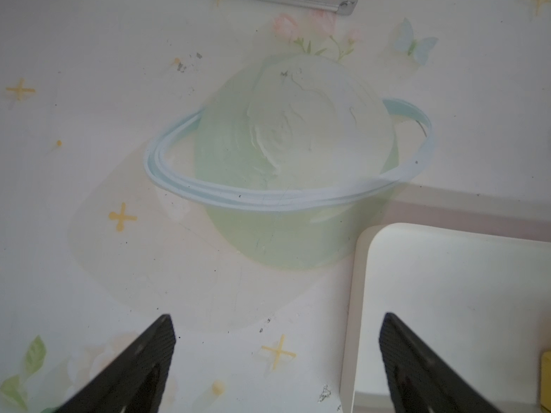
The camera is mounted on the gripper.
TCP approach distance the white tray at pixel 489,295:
10.7 cm
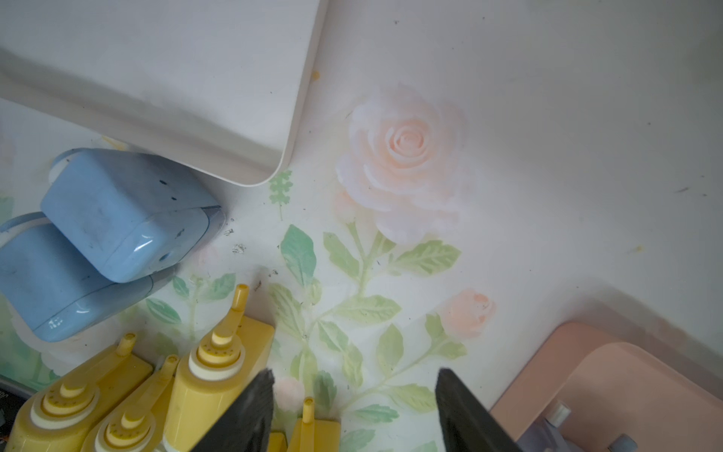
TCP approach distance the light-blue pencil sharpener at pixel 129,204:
8.4 cm
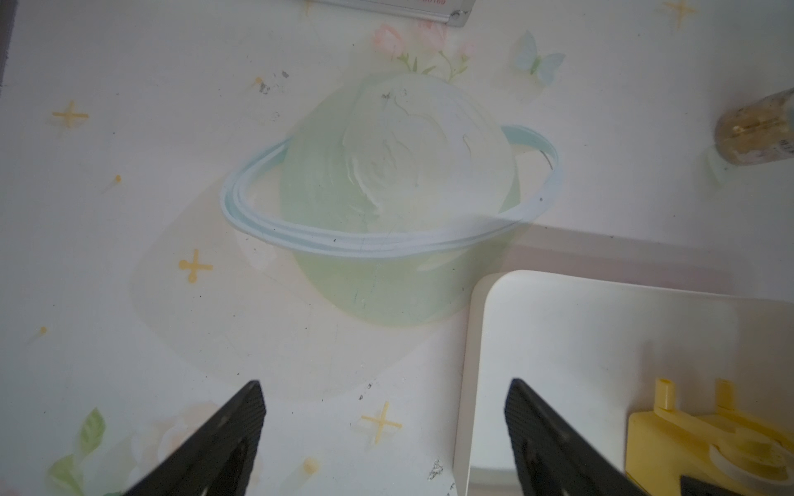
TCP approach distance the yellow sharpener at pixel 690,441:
5.7 cm
